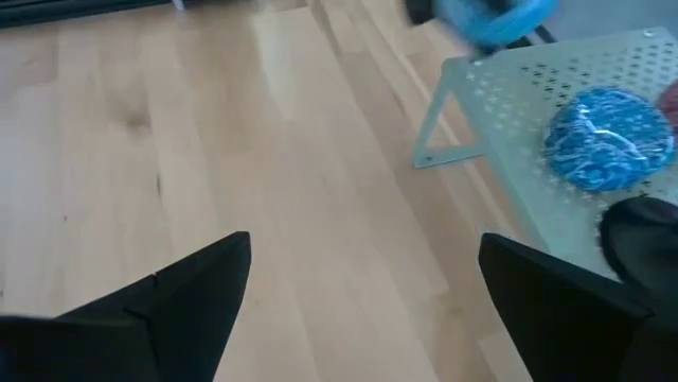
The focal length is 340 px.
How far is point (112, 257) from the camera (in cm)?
31.6
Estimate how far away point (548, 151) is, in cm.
22.5
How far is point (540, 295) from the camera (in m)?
0.080
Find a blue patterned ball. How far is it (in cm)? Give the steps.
Position in the image: (608, 138)
Edges: (573, 183), (645, 100)
Size in the image = √((645 − 573)² + (183 − 100)²) = 110 px
True size ≈ 6.7 cm
Depth = focal length × true size / size in the image = 340 × 6.7 / 110 = 20.7 cm
